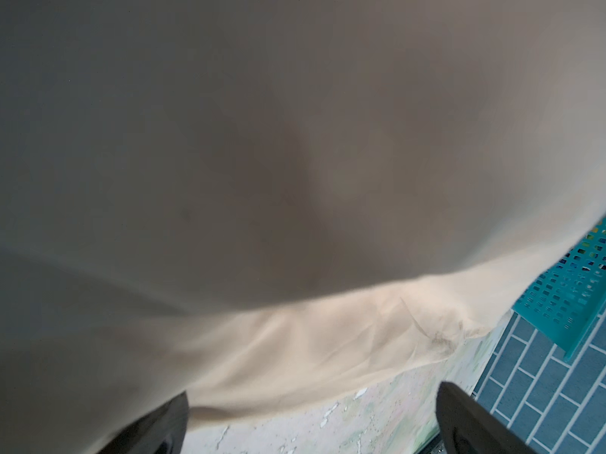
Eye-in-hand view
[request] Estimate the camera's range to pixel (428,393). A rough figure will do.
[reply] ~35 cm.
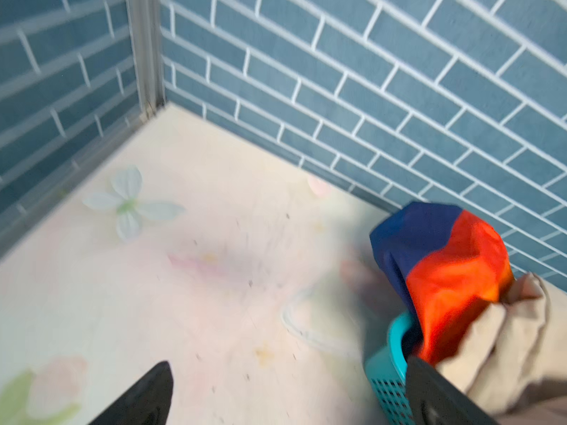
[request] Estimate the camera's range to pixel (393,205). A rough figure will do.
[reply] ~53 cm.
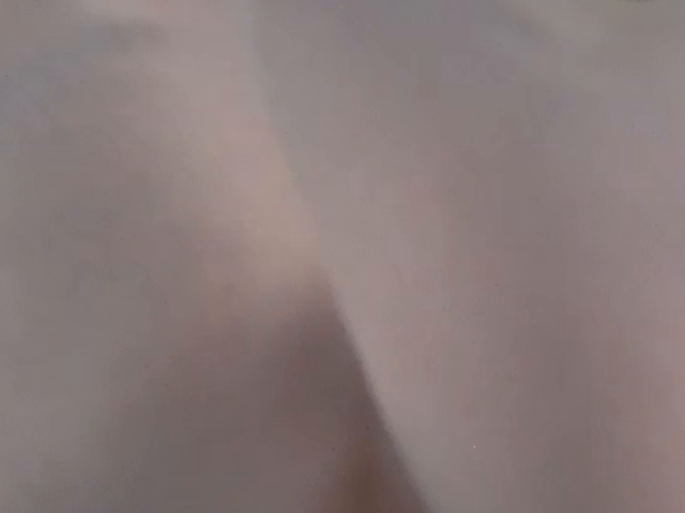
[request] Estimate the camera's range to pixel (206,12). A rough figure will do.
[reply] ~9 cm.
